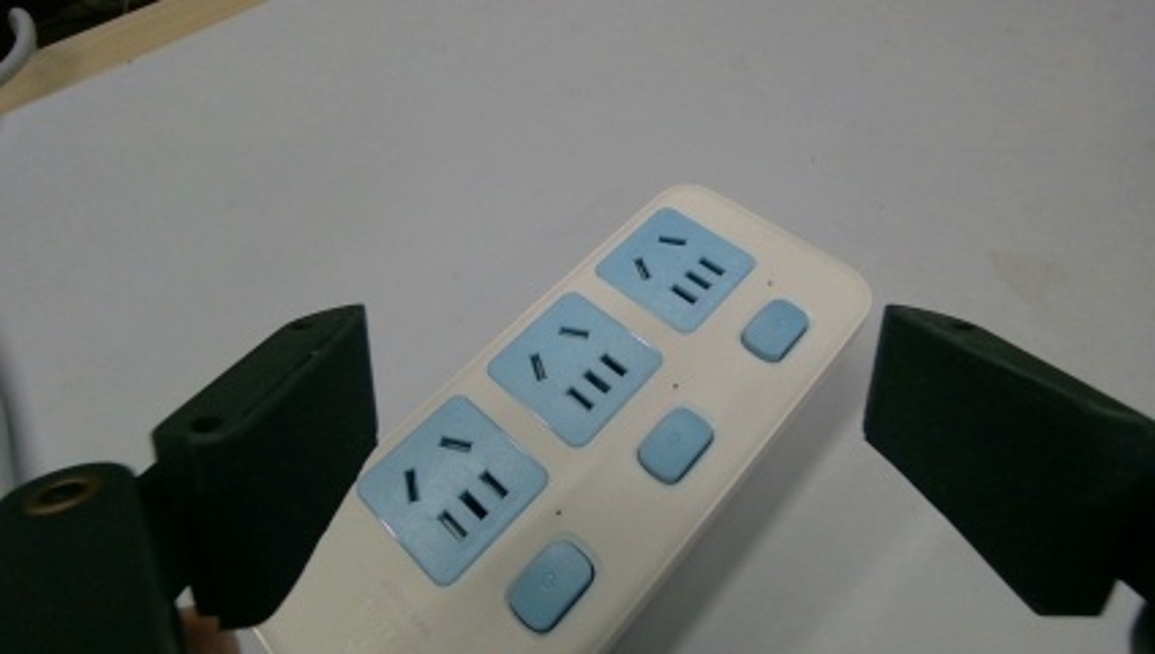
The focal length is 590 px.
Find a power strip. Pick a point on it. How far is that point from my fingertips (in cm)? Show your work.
Where the fingertips would meet: pixel (628, 366), depth ≈ 11.4 cm
Power strip: pixel (543, 489), depth ≈ 13.6 cm
Ahead = object depth − fingertip depth = 13.6 − 11.4 = 2.2 cm
Right of the fingertips ≈ -1.7 cm
Down from the fingertips ≈ 3.0 cm
Distance = √(ahead² + right² + down²) = √(2.2² + (-1.7)² + 3.0²) = 4.1 cm
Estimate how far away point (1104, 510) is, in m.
0.065
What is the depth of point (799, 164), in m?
0.226
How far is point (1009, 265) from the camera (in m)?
0.196
